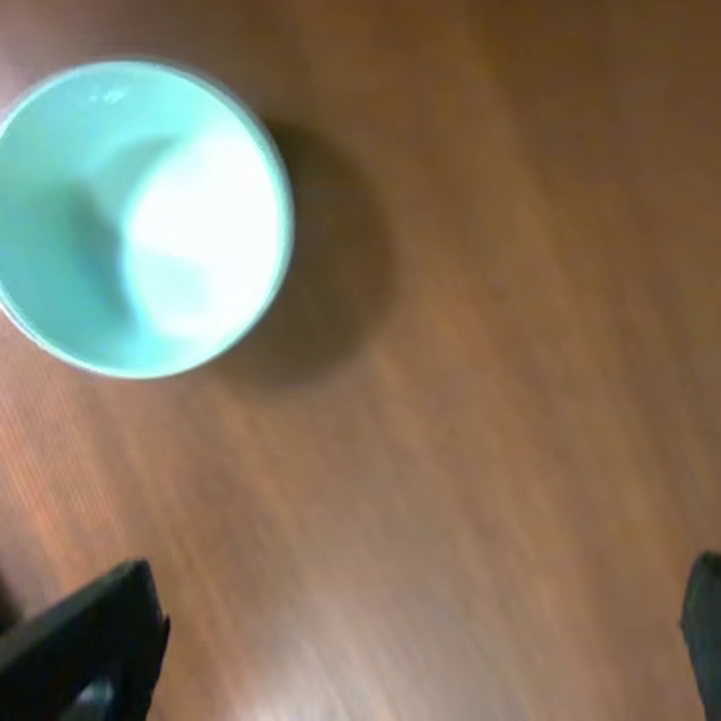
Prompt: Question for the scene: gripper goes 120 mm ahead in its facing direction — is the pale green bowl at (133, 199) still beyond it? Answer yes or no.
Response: Yes.

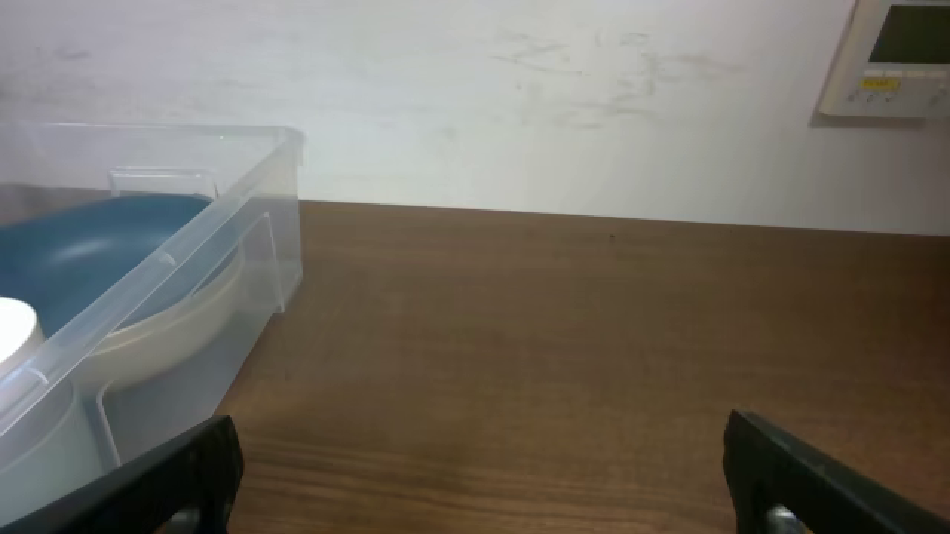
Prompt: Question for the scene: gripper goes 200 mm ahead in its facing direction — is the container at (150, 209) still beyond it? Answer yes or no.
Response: Yes.

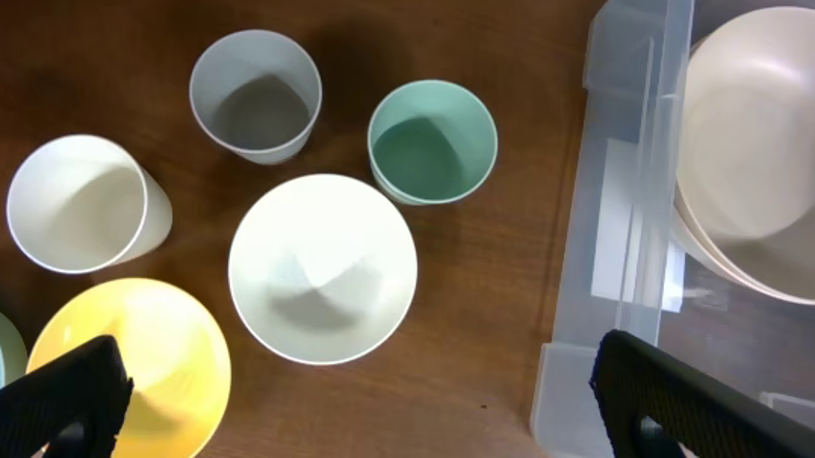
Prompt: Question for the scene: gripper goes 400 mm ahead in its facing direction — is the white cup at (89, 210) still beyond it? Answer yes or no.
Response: No.

